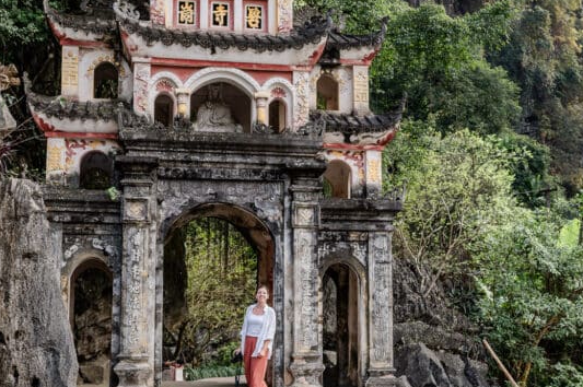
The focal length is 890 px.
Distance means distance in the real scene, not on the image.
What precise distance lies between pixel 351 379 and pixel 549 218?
8525mm

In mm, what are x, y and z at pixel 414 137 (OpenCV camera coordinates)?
(3270, -1501, 23733)

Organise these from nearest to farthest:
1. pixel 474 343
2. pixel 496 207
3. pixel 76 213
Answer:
pixel 76 213
pixel 474 343
pixel 496 207

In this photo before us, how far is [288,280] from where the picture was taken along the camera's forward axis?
43.5 feet

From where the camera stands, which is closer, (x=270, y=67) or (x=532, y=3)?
(x=270, y=67)

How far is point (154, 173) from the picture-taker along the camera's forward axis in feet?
43.4

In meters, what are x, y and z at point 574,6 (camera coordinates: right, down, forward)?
(12.54, -8.31, 39.12)

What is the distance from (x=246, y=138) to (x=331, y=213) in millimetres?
1994

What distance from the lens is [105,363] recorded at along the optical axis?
19.1 metres

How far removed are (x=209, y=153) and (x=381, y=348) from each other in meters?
4.05

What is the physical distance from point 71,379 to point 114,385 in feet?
13.0

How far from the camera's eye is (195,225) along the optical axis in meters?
22.5

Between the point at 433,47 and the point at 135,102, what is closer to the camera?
the point at 135,102

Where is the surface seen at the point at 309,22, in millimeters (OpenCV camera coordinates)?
(314, -2968, 15664)

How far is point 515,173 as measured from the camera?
29366 millimetres

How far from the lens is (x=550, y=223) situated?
63.9ft

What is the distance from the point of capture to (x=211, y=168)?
43.9 ft

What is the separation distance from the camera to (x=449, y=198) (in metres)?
21.0

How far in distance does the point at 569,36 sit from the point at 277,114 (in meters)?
23.7

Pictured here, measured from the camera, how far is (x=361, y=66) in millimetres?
16588

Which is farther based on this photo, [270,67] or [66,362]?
[270,67]

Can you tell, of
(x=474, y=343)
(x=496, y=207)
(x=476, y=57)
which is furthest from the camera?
(x=476, y=57)

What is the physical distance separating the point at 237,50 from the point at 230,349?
1068 centimetres
